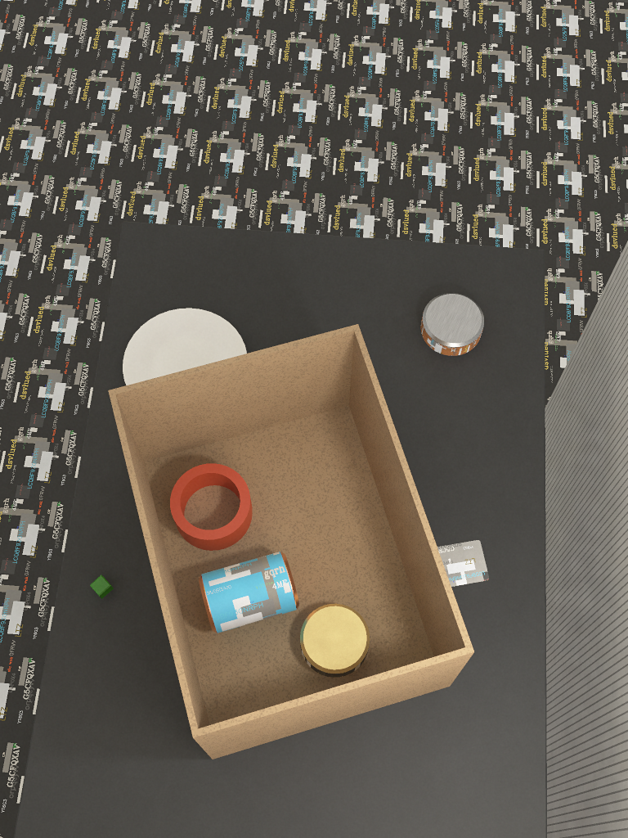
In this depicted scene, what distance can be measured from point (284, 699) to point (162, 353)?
19.64 inches

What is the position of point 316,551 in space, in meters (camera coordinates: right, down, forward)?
(0.004, 0.170, 1.371)

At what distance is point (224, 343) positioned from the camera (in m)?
1.479

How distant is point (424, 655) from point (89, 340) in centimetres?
136.4

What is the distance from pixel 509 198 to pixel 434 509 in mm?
1378

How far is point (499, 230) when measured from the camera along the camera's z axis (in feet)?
8.321

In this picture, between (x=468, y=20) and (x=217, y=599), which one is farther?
(x=468, y=20)

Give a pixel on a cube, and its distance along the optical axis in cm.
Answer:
[101,587], 133.7 cm

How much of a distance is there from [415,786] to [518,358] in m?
0.586

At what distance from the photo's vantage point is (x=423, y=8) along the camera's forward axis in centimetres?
280.4

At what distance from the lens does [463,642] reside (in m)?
1.111

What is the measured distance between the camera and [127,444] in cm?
119.6

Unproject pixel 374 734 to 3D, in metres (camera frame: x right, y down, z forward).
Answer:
(0.072, 0.380, 1.285)

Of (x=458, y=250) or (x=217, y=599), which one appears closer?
(x=217, y=599)

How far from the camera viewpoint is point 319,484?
1.407 m

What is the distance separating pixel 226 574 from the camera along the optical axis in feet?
4.232

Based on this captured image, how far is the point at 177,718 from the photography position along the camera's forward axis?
4.241ft

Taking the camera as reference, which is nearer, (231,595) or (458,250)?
(231,595)
